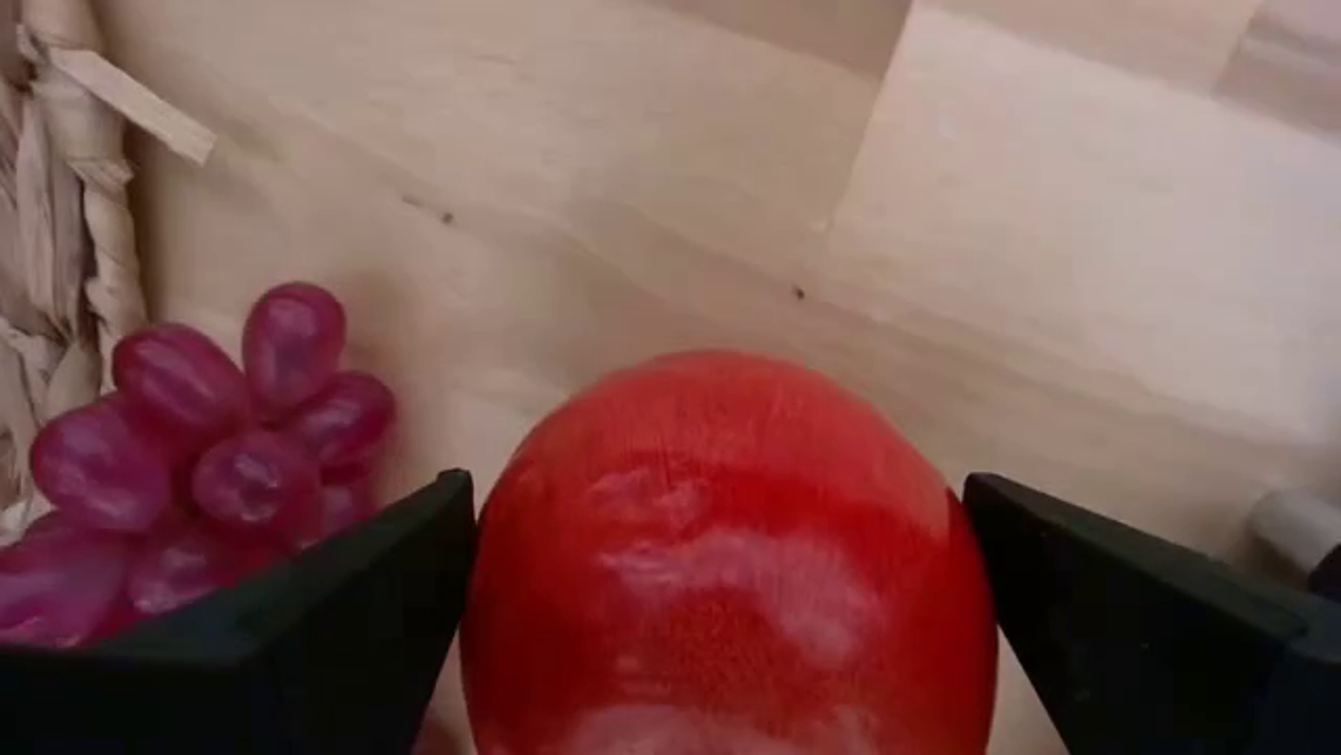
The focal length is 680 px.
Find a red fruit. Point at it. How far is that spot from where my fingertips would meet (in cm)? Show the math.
Where the fingertips would meet: pixel (731, 497), depth ≈ 10.9 cm
Red fruit: pixel (721, 556), depth ≈ 7.6 cm
Ahead = object depth - fingertip depth = 7.6 - 10.9 = -3.3 cm
Right of the fingertips ≈ -0.4 cm
Down from the fingertips ≈ 0.1 cm
Total distance = sqrt(ahead^2 + right^2 + down^2) = sqrt((-3.3)^2 + (-0.4)^2 + 0.1^2) = 3.3 cm
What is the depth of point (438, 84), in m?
0.121
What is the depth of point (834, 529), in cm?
7.7
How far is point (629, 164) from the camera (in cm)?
12.1
